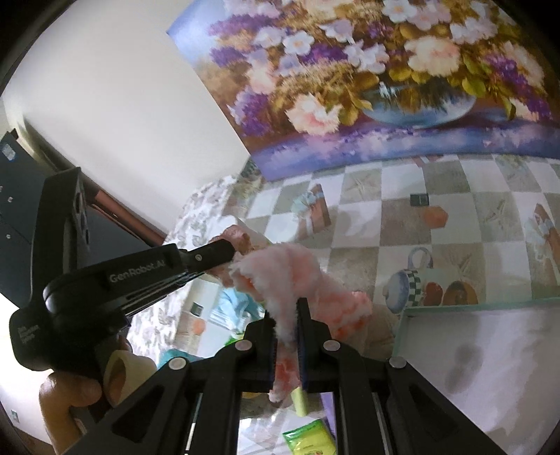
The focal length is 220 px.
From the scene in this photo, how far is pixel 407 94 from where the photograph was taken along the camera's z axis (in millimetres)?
190

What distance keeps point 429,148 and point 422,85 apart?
0.304 ft

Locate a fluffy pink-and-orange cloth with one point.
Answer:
(290,276)

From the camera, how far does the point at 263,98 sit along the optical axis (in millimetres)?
281

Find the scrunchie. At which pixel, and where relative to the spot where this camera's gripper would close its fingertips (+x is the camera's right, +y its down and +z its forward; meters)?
(238, 241), offset (-0.041, -0.041, 0.055)

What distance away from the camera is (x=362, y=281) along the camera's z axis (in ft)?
0.72

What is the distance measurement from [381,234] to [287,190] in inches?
7.87

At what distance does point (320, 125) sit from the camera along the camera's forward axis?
11.25 inches

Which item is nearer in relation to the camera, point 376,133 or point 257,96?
point 376,133

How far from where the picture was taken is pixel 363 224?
0.831ft

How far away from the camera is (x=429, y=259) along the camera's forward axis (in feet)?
0.61

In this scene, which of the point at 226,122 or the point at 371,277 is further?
the point at 226,122

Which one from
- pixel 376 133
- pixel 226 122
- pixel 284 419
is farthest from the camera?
pixel 226 122

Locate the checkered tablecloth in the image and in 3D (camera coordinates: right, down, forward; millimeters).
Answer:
[402, 217], at (140, -34, 225)

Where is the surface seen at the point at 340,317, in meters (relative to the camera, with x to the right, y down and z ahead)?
(0.039, 0.049, 0.139)

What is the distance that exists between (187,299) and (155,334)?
0.559ft

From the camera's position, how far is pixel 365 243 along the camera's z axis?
24.1 centimetres

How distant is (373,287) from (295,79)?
11.50 inches

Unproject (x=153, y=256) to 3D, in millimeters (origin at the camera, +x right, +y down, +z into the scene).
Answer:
(-66, 5, 95)

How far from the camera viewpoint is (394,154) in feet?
0.88
